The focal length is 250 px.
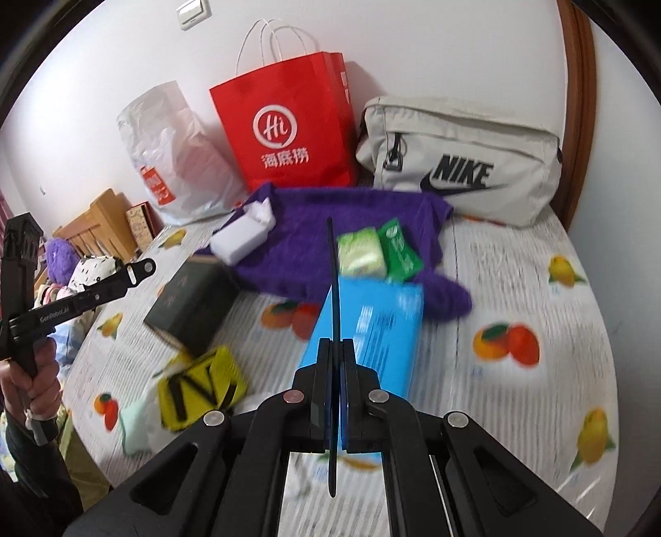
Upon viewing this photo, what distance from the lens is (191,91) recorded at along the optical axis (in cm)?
42.1

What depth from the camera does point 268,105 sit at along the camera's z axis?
0.352m

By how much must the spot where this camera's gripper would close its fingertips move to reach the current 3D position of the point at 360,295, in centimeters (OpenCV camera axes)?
(2.0, -2.3, 9.8)

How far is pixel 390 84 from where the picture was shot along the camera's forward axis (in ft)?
1.250

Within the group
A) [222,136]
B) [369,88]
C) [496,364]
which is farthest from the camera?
[222,136]

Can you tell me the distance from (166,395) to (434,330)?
0.304 metres

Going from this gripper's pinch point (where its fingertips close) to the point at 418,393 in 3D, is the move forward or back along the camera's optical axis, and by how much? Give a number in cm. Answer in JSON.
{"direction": "forward", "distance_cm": 8.4}

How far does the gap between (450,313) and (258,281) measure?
234mm

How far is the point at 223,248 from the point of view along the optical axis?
340 millimetres

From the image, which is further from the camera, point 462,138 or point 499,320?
point 462,138

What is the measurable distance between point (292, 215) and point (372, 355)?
33.0 centimetres

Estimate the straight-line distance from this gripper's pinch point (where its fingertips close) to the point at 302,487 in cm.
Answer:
15.3

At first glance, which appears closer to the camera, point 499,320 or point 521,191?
point 499,320

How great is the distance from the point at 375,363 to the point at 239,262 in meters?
0.280

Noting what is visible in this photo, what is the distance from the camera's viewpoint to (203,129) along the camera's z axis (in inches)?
19.55

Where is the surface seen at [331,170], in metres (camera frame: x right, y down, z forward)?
(-0.008, -0.201, 0.434)

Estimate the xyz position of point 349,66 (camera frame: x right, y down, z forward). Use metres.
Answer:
(0.026, -0.419, 0.367)

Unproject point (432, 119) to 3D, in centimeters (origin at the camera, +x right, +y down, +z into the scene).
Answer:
(14.6, -24.4, 31.0)

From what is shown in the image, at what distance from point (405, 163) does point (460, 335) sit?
0.267 meters

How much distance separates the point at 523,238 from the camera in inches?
12.69

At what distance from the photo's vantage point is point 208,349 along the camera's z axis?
0.286 meters

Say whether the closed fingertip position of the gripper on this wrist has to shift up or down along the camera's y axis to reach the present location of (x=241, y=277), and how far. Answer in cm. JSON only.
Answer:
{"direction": "up", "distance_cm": 4.1}

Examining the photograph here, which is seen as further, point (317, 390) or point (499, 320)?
point (499, 320)

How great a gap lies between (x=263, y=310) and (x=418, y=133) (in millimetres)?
340

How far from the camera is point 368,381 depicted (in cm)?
9.0

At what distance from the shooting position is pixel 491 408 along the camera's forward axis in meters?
0.183

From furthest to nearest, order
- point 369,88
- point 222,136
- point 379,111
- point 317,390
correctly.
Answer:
point 222,136 → point 369,88 → point 379,111 → point 317,390
